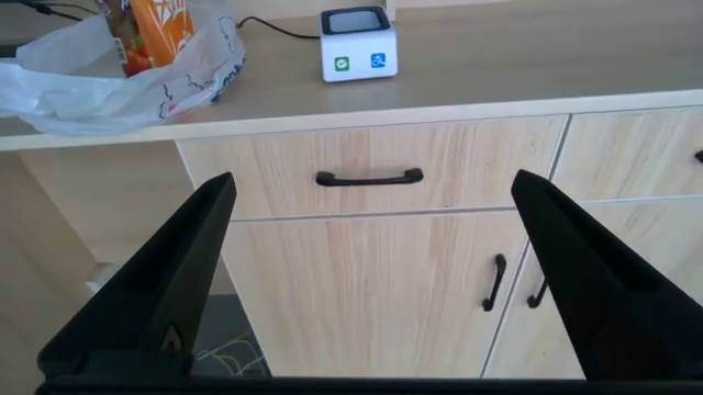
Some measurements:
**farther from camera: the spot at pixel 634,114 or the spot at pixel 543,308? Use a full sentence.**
Given the spot at pixel 634,114 and the spot at pixel 543,308, the farther one from the lens is the spot at pixel 543,308.

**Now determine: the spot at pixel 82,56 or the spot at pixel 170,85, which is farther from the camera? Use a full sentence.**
Of the spot at pixel 82,56 and the spot at pixel 170,85, the one farther from the camera is the spot at pixel 82,56.

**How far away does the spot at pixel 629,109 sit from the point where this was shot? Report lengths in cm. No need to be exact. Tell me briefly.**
The spot at pixel 629,109 sits 37 centimetres from the camera.

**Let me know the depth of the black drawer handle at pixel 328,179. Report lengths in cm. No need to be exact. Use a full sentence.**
From the lens, the black drawer handle at pixel 328,179 is about 41 centimetres away.

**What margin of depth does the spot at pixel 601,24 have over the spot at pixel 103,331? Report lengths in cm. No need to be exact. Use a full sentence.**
The distance from the camera to the spot at pixel 601,24 minus the distance to the spot at pixel 103,331 comes out to 46 centimetres.

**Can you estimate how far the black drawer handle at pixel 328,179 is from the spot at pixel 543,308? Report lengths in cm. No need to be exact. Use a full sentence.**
Measured point to point, the spot at pixel 543,308 and the black drawer handle at pixel 328,179 are 42 centimetres apart.

